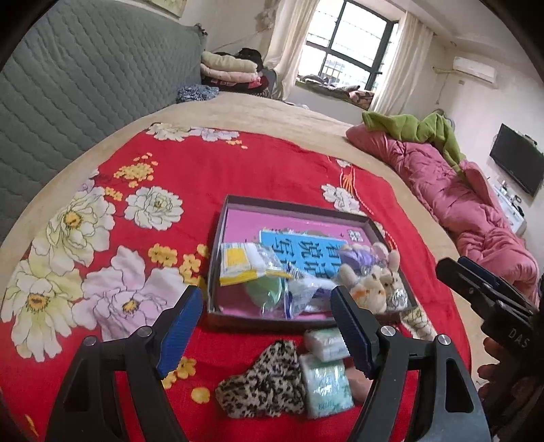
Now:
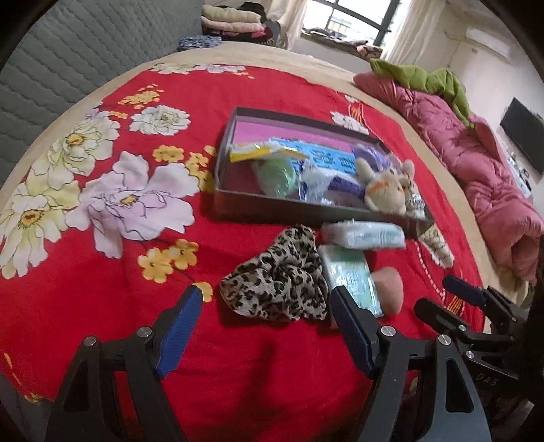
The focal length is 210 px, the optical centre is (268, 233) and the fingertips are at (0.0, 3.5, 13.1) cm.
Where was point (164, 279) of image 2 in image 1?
[169, 386]
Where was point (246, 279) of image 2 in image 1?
[236, 394]
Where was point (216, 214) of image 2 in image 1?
[209, 325]
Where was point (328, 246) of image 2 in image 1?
[308, 355]
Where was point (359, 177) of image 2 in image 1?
[343, 281]
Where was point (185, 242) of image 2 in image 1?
[185, 359]
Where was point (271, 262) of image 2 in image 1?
[256, 378]
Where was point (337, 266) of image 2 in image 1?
[314, 372]
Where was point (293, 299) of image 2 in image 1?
[274, 403]
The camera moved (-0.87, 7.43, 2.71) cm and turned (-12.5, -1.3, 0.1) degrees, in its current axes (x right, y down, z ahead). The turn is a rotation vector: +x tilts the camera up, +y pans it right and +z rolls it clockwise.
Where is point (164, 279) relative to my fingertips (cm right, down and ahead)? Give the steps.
Match in image 1: (169, 386)
Lens distortion: too large to triangulate
Estimated depth ≈ 14.6 cm
Right of the camera ≈ -8.1 cm
Down from the camera ≈ 3.6 cm
From the fingertips = (right, down, depth) - fingertips = (-8.1, 3.6, 14.6) - (0.0, 3.5, 13.1) = (-8.1, 0.1, 1.5) cm
Would the fingertips close on that exact spot? no
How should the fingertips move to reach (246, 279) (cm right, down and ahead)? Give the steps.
Match in image 1: (236, 394)
Lens distortion: too large to triangulate
Estimated depth ≈ 14.4 cm
Right of the camera = (x - centre x) × depth / focal length = (246 - 268) × 14.4 / 210 = -1.5 cm
Down from the camera = (y - centre y) × depth / focal length = (279 - 233) × 14.4 / 210 = 3.2 cm
From the fingertips = (right, down, depth) - fingertips = (-1.5, 3.2, 14.4) - (0.0, 3.5, 13.1) = (-1.5, -0.3, 1.3) cm
Would the fingertips close on that exact spot? maybe
